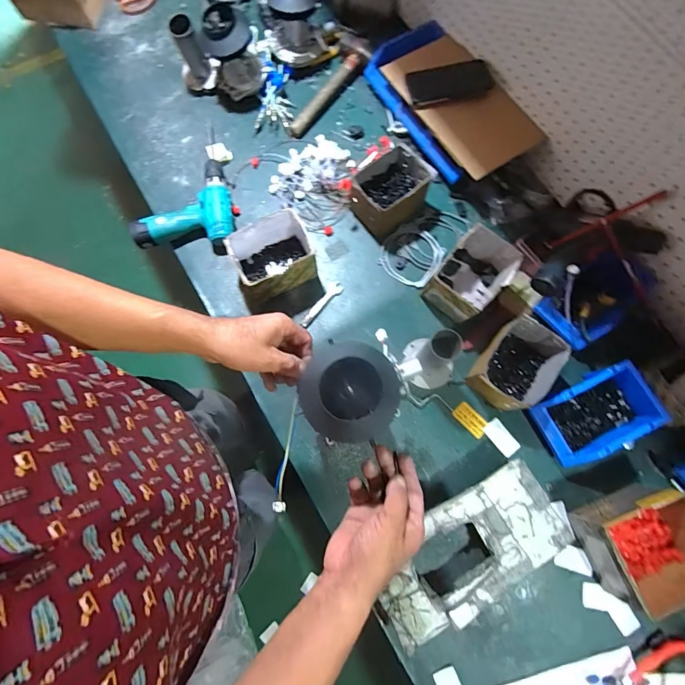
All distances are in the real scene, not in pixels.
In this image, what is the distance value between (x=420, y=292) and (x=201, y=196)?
1.602ft

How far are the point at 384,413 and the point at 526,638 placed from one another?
1.791 feet

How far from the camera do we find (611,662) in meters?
0.61

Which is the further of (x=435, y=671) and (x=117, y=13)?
(x=117, y=13)

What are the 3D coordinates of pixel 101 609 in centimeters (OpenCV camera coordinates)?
(-12.9, 14.3, 20.3)

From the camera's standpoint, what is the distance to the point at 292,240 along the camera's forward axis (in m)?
0.79

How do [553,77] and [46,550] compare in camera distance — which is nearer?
[46,550]

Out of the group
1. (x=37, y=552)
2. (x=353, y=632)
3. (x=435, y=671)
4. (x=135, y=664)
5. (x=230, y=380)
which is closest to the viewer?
(x=37, y=552)

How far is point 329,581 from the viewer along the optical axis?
0.37 meters

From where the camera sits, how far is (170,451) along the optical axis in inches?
14.43

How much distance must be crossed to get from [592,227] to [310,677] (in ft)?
2.46

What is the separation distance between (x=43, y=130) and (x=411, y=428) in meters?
2.10

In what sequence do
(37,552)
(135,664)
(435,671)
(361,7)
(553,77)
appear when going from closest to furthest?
(37,552) → (135,664) → (435,671) → (553,77) → (361,7)

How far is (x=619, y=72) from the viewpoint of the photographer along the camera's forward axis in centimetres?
58.9

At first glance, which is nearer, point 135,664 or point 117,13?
point 135,664

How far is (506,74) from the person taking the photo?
2.493 feet

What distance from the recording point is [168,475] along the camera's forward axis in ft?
1.12

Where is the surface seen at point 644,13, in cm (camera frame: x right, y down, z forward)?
(41.9, -45.6, 52.6)

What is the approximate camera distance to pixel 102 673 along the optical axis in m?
0.19

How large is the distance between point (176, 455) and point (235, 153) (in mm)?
731

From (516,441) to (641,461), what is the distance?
0.22m

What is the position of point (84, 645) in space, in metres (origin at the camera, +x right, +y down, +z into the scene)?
(-0.127, 0.150, 0.187)

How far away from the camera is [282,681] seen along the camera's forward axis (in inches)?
12.45
